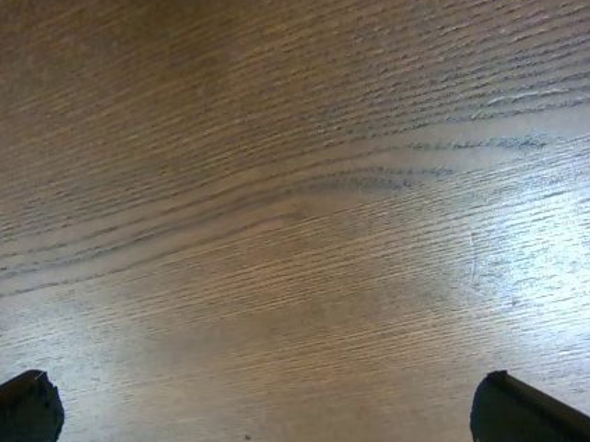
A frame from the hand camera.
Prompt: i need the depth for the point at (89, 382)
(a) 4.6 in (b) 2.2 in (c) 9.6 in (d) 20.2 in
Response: (c) 9.6 in

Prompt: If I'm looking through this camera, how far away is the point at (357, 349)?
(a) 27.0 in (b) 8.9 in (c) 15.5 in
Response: (b) 8.9 in

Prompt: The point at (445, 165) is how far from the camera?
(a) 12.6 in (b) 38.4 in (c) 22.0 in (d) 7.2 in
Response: (d) 7.2 in

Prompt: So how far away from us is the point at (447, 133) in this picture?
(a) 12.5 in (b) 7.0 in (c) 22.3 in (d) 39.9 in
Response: (b) 7.0 in

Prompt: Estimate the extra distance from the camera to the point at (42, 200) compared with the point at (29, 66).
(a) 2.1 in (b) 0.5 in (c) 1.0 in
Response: (c) 1.0 in

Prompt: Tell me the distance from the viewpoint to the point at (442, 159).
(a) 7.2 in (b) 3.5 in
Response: (a) 7.2 in

